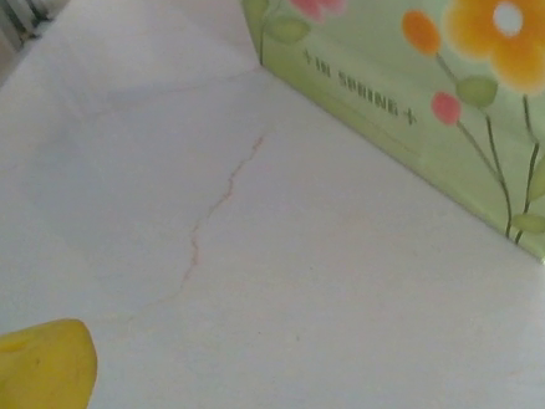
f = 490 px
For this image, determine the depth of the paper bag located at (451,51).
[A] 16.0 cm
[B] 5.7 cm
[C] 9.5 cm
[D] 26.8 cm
A
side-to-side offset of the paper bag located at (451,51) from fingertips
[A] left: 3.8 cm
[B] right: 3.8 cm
B
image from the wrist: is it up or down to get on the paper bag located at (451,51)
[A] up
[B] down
A
